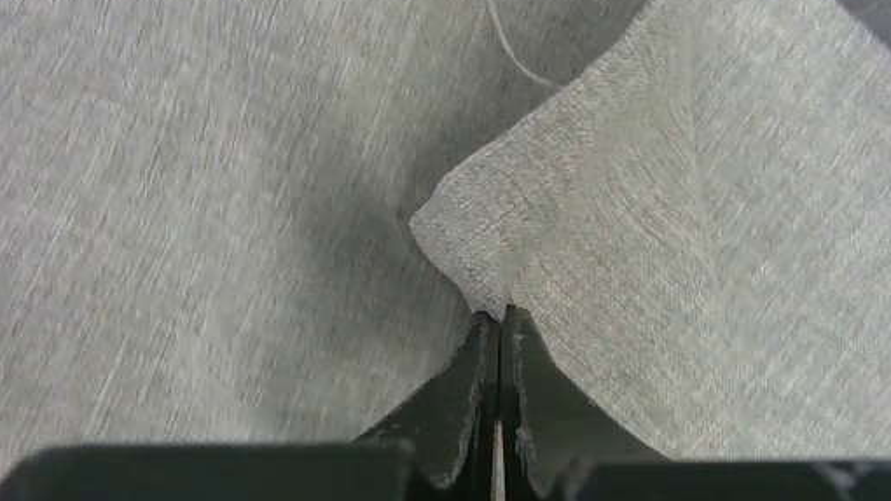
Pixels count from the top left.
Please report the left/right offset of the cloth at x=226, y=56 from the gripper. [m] 0.063 meters to the left.
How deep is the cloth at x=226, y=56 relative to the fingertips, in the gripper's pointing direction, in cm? Approximately 5.0 centimeters.
